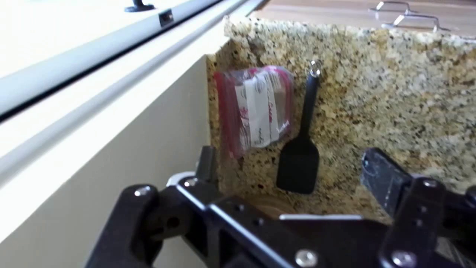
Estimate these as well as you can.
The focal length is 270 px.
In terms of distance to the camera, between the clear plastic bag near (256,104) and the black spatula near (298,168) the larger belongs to the black spatula.
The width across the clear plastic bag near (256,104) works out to 0.16 m.
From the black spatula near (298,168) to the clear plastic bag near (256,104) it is 0.23 m.
